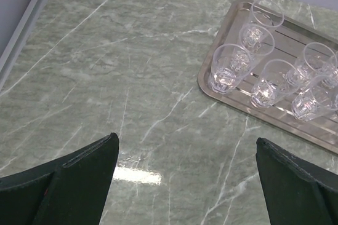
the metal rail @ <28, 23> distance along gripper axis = 12.1 inches
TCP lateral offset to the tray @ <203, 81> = Right 0.7 inches
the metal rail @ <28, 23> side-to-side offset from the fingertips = Left 11.7 inches
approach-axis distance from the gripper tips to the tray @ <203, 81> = 9.2 inches
